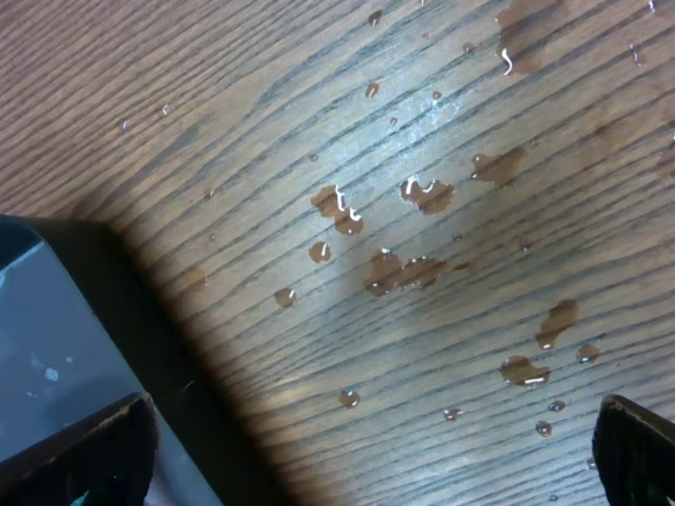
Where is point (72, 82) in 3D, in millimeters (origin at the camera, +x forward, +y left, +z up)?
(209, 116, 75)

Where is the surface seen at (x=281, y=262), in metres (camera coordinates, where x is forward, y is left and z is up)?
(0.203, 0.024, -0.004)

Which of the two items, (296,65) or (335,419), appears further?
(335,419)

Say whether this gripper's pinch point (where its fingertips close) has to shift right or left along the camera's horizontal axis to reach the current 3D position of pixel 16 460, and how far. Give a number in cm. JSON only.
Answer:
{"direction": "left", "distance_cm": 5.4}

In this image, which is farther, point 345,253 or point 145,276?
point 145,276

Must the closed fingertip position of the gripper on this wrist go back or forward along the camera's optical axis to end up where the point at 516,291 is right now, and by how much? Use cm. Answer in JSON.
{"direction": "forward", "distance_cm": 8.6}

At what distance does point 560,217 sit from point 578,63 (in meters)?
0.06

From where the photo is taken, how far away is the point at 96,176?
216 mm

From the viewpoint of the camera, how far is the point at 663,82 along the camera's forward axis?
0.506 feet

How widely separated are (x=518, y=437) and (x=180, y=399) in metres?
0.15

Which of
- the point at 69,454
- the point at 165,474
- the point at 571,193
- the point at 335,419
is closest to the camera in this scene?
the point at 69,454

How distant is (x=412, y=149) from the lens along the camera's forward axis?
18.0 centimetres

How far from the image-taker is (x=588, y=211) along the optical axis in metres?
0.17

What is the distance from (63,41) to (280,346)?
16.4 centimetres

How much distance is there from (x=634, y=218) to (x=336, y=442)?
0.16m

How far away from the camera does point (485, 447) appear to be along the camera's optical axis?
197 mm

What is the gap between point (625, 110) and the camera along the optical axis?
159mm

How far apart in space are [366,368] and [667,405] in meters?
0.12

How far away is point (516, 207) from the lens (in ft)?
0.57

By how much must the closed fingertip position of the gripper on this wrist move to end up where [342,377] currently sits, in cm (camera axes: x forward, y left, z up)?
(11.2, 0.5, -2.2)

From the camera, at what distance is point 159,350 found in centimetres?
20.4

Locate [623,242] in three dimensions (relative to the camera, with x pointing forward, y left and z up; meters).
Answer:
(0.167, -0.111, 0.004)

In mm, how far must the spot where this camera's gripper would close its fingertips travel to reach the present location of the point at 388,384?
111

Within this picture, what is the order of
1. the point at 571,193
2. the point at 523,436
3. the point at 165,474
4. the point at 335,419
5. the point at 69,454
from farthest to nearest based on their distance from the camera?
the point at 165,474, the point at 335,419, the point at 523,436, the point at 571,193, the point at 69,454

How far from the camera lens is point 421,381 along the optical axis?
0.650 feet

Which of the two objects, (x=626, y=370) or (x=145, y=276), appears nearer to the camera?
(x=626, y=370)

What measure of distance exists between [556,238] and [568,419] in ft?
0.26
